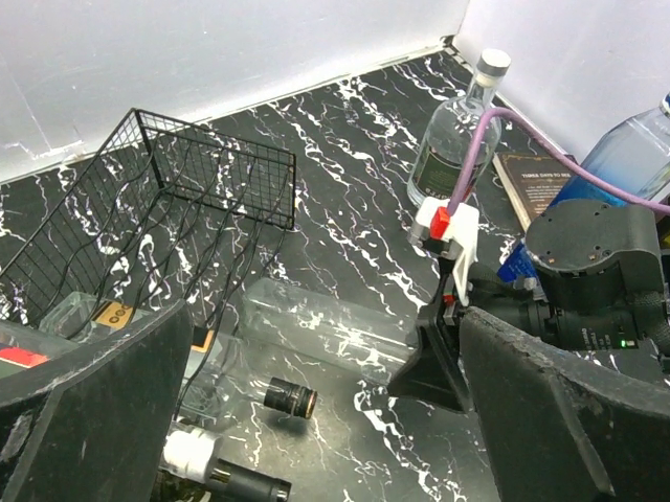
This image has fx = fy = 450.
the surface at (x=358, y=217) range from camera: 65.1 centimeters.
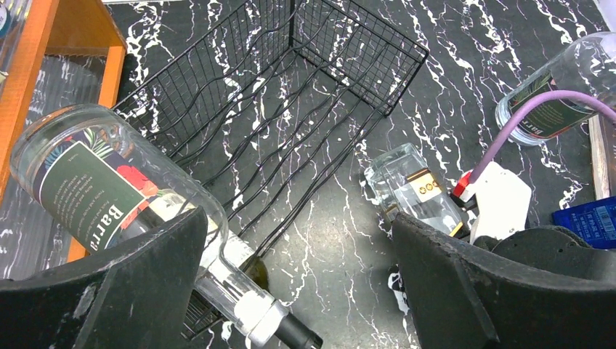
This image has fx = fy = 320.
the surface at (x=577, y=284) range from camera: 6.2 centimeters.
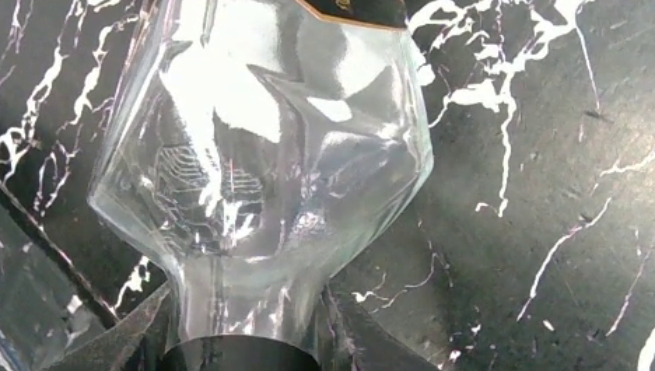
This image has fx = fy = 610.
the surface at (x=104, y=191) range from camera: 13.0 centimeters.
